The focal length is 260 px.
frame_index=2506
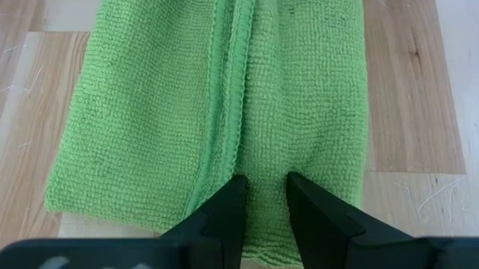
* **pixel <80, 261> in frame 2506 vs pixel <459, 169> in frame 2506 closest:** Pixel <80, 261> in frame 2506.
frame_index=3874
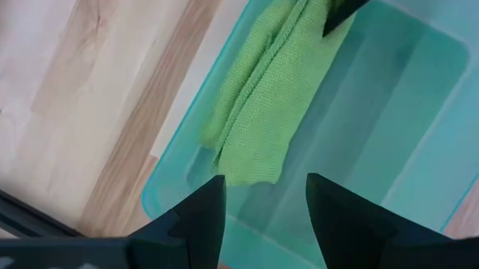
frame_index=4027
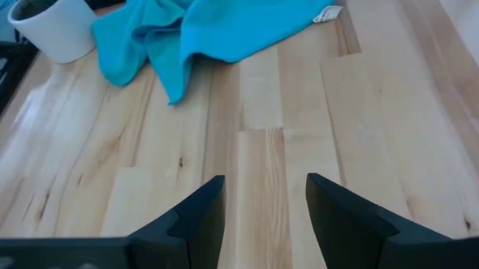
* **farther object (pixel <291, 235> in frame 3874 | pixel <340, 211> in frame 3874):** Pixel <291, 235> in frame 3874.
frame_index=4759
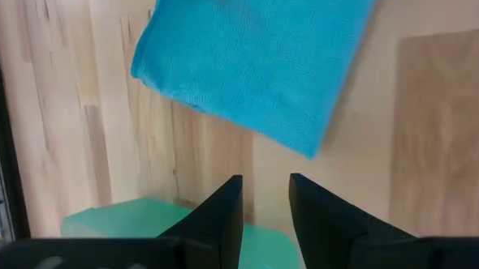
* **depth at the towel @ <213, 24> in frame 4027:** 13.4 inches.
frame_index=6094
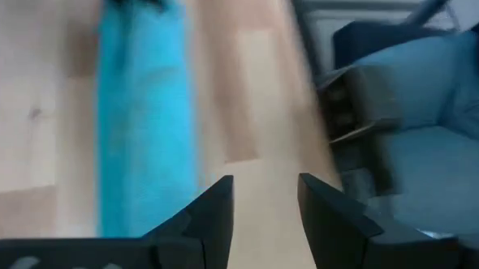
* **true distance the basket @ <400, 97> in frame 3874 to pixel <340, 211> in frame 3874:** 7.8 inches.
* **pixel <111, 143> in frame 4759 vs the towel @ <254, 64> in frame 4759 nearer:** The towel @ <254, 64> in frame 4759.
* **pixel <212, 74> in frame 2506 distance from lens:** 4.4 inches.
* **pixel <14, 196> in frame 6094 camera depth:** 6.0 inches.
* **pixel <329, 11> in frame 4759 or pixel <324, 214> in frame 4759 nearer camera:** Pixel <324, 214> in frame 4759.
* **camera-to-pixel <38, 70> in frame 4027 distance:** 16.0 inches.
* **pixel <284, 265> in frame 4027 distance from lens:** 7.4 inches.
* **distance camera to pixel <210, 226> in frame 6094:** 2.5 inches.
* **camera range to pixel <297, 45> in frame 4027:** 11.9 inches.
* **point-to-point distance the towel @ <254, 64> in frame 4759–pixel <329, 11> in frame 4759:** 2.1 inches.
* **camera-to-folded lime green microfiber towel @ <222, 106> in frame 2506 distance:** 4.3 inches.
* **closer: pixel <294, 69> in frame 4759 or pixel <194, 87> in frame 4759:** Pixel <294, 69> in frame 4759.
